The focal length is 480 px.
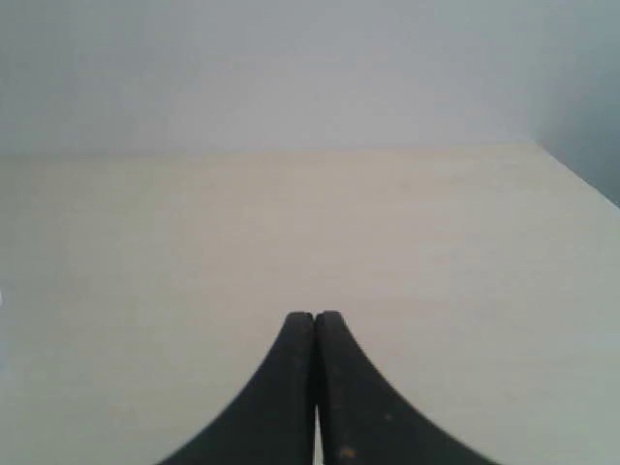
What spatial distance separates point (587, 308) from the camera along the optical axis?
40.9 centimetres

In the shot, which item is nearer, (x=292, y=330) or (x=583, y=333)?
(x=292, y=330)

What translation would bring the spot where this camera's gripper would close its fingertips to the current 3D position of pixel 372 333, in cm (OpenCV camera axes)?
(5.0, 6.4, 26.9)

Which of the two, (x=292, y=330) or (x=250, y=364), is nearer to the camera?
(x=292, y=330)

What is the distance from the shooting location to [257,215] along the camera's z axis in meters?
0.556

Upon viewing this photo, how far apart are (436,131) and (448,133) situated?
0.019 meters

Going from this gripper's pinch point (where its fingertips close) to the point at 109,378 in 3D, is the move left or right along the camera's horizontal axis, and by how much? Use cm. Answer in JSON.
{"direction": "left", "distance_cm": 14.8}

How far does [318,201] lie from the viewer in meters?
0.584

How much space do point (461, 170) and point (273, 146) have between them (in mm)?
266

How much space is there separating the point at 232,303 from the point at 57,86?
0.412 metres

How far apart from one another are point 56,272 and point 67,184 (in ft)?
0.649

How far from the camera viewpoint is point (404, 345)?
37.7 cm

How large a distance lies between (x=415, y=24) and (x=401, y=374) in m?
0.459

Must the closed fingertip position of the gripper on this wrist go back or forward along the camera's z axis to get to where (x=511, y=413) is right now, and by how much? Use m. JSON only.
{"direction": "forward", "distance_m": 0.202}

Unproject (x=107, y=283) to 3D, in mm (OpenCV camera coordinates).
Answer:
(-190, 65, 452)

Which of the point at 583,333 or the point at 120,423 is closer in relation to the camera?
the point at 120,423

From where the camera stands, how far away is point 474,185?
2.012 ft

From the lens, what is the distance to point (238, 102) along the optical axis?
658 millimetres

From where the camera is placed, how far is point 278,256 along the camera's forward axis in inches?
19.12

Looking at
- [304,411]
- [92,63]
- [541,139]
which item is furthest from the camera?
[541,139]

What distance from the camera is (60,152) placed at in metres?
0.676

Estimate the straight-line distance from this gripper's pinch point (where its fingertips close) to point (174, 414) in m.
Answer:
0.250

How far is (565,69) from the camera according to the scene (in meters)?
0.672

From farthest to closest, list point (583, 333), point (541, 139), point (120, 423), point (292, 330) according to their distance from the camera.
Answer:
point (541, 139), point (583, 333), point (120, 423), point (292, 330)

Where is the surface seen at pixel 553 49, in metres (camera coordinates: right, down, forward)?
(0.333, -0.223, 0.656)

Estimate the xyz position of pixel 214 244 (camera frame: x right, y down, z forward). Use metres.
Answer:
(-0.100, 0.032, 0.506)

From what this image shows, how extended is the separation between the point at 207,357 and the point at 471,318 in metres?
0.218
